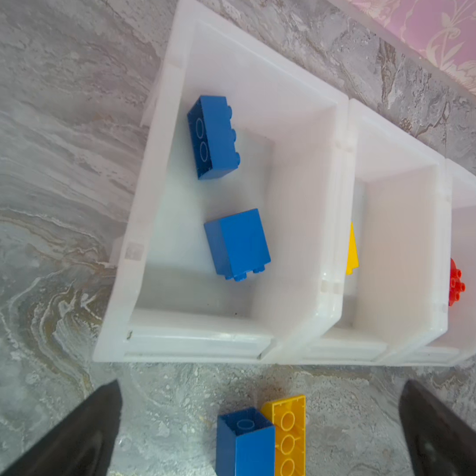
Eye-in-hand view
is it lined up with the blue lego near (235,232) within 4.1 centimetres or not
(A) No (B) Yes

(B)

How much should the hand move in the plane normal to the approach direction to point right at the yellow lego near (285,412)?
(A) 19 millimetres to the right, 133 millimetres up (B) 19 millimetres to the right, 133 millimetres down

(B)

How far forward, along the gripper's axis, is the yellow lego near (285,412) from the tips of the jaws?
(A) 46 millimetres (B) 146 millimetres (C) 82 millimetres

(C)

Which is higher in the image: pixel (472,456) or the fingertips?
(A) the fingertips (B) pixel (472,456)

(A)

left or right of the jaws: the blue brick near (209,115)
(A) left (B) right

(A)

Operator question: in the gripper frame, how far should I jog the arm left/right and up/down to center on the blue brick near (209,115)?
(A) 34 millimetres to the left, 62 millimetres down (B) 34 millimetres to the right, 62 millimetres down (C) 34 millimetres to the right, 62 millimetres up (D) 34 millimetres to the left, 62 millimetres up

(D)

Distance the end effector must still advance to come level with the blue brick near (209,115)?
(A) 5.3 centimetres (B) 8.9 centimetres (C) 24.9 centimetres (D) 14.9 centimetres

(D)

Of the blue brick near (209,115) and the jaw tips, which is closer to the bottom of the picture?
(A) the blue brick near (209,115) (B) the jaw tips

(B)

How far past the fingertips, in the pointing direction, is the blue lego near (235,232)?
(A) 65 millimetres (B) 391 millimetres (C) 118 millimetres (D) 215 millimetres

(C)

